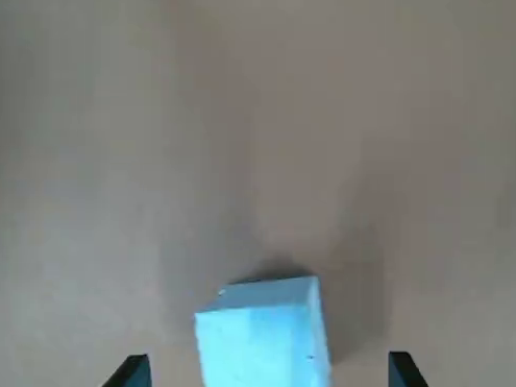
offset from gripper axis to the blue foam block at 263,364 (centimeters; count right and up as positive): -1, -2
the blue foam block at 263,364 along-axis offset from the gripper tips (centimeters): 4
